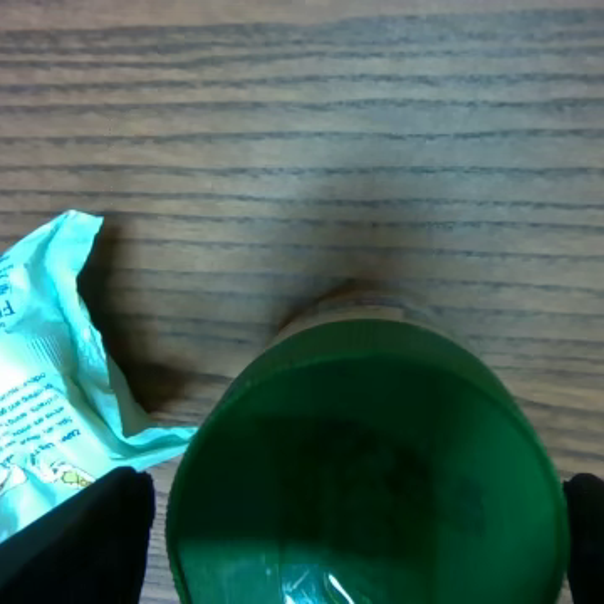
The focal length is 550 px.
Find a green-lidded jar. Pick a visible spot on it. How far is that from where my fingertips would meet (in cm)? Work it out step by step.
Where the fingertips would meet: at (366, 499), depth ~ 9.5 cm
Green-lidded jar: at (366, 492), depth ~ 8.4 cm
Ahead = object depth - fingertip depth = 8.4 - 9.5 = -1.1 cm
Right of the fingertips ~ 0.0 cm
Down from the fingertips ~ -0.5 cm
Total distance = sqrt(ahead**2 + right**2 + down**2) = sqrt((-1.1)**2 + 0.0**2 + (-0.5)**2) = 1.2 cm
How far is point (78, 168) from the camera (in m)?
0.164
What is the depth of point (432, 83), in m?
0.159
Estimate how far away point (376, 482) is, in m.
0.084
